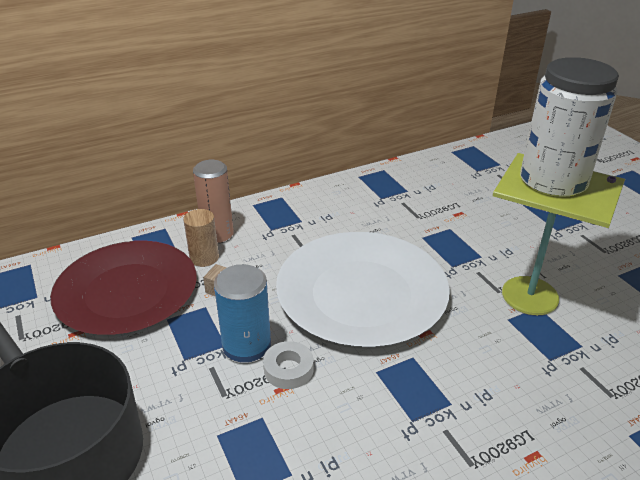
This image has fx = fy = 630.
Question: In the actual world, the cylinder at (201,237) is how far from the plate at (123,287)? (Unit: meters) Roughly is fine. Reply in plain English.
Answer: About 0.14 metres.

Question: Relative to the camera, is the jar at (568,125) nearer than the plate at (123,287)? Reply YES or NO.
Answer: YES.

Question: I'd like the distance from the camera to the cylinder at (201,237). (Unit: meters) Roughly is fine. Reply in plain English.
Answer: Looks like 0.96 metres.

